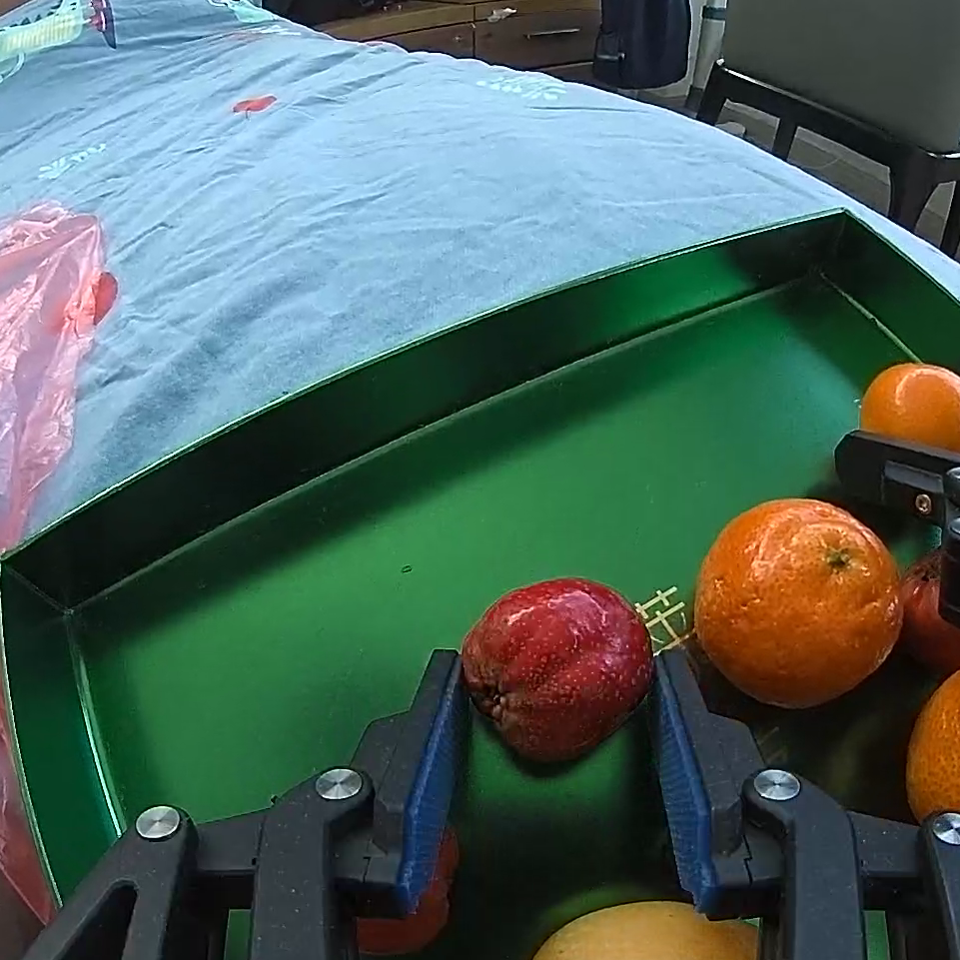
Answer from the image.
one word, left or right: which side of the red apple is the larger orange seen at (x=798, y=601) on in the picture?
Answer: right
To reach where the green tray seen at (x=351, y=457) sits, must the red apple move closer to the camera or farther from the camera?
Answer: farther
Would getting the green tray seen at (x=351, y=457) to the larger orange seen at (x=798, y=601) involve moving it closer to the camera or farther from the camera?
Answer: closer
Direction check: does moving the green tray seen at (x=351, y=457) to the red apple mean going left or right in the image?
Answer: right
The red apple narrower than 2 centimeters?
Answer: no
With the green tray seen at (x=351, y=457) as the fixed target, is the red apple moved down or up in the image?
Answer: up
